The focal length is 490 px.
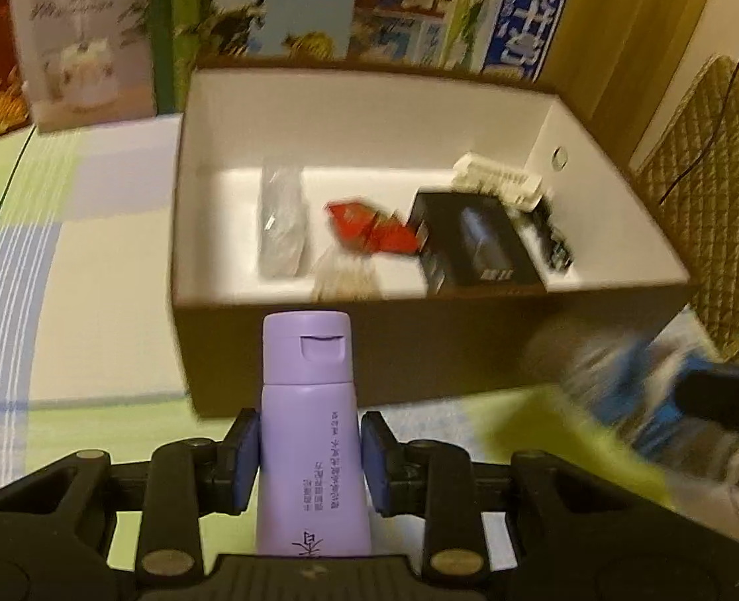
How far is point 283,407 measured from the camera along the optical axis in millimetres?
137

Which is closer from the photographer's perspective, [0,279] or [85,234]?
[0,279]

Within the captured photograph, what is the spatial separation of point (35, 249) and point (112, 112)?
18.8 centimetres

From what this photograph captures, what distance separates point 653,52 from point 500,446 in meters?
0.871

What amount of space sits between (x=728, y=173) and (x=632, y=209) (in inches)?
23.25

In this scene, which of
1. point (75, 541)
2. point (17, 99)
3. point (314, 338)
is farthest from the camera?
point (17, 99)

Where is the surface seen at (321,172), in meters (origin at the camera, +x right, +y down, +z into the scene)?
(-0.044, -0.121, 0.456)

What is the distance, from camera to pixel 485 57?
569mm

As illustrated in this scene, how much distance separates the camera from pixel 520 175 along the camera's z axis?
443 millimetres

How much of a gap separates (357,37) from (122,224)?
1.119 feet

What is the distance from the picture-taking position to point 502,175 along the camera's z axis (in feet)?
1.484

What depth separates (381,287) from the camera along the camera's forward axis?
38.3cm

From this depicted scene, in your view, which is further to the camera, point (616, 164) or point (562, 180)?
point (562, 180)

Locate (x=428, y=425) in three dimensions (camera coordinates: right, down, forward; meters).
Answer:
(0.041, 0.083, 0.323)

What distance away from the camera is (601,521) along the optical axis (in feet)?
0.221

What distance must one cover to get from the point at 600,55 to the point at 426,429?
76.7 cm

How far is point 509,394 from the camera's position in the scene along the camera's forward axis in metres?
0.350

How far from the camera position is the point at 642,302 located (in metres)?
0.287

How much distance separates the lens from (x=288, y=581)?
57 mm

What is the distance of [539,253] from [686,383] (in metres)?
0.297

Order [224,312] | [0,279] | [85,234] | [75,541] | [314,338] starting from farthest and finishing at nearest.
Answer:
[85,234] > [0,279] > [224,312] > [314,338] > [75,541]

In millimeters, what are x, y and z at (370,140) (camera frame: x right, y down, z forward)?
(3, -148, 441)
